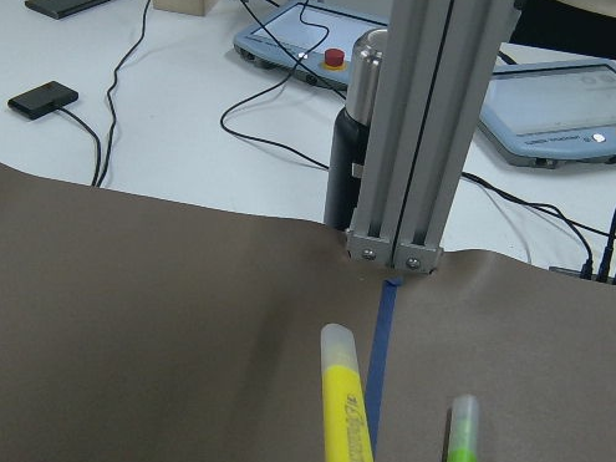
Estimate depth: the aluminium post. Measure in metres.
0.355 meters.

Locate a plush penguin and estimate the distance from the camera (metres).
I don't see any plush penguin in this image.

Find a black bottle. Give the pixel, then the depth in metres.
(352, 145), 0.422 meters

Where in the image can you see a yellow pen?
(347, 432)

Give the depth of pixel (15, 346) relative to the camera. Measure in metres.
0.351 meters.

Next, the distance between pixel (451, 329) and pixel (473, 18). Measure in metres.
0.196 meters.

